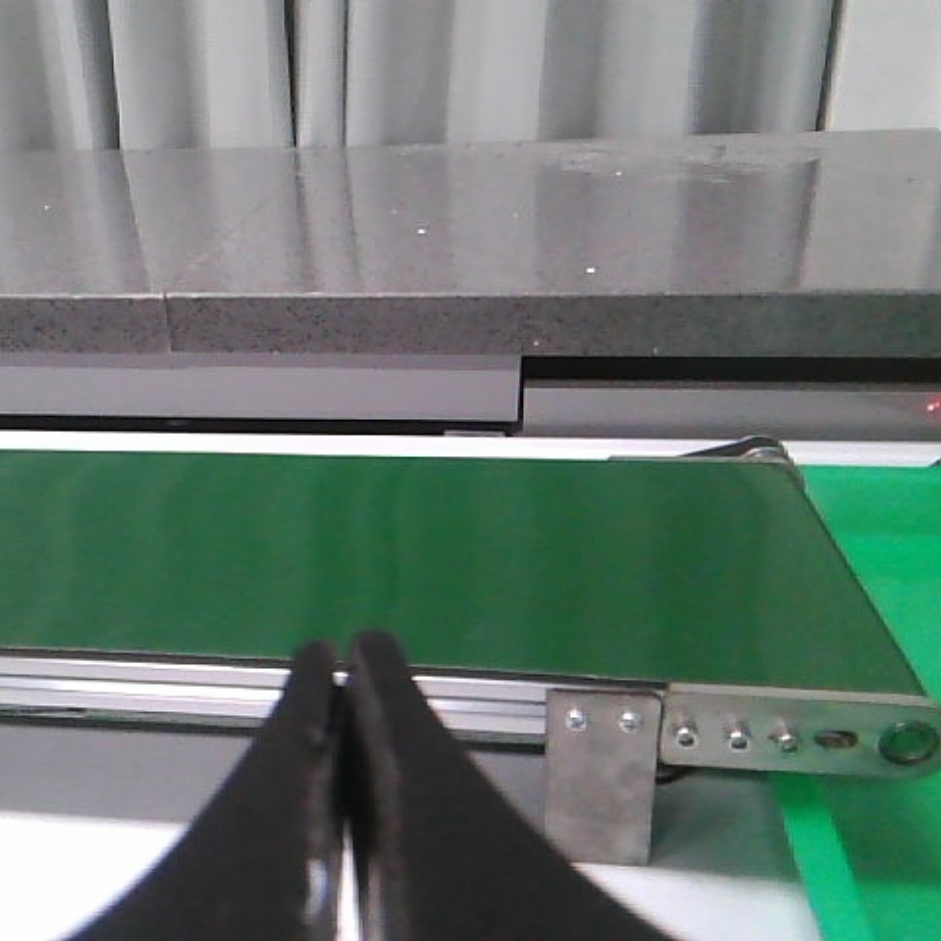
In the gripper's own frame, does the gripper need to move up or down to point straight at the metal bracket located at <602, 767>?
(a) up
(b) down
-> b
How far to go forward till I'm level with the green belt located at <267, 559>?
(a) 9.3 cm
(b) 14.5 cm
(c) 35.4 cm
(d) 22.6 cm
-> d
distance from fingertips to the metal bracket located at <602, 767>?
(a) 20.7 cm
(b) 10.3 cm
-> a
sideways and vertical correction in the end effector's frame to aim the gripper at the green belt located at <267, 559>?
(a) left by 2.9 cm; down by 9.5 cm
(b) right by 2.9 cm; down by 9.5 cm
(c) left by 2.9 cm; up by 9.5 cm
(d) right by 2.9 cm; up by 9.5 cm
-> a
